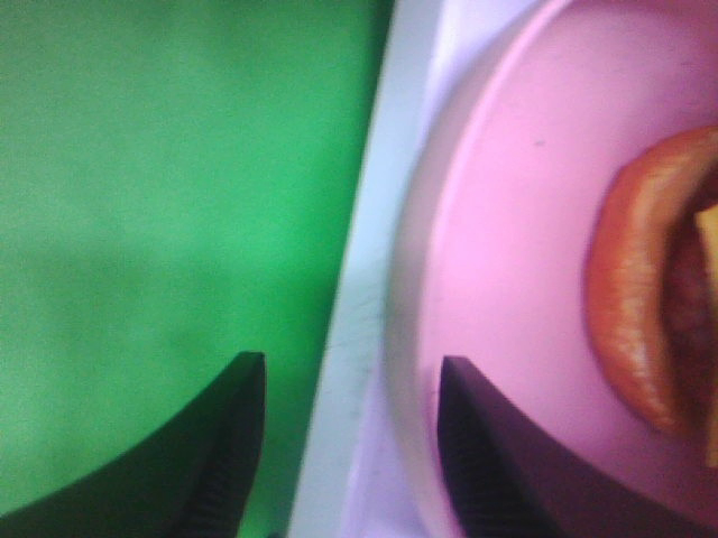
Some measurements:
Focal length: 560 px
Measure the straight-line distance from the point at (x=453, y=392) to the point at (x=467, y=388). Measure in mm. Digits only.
6
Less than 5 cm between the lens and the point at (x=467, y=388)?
nope
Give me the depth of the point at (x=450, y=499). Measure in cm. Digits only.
10.9
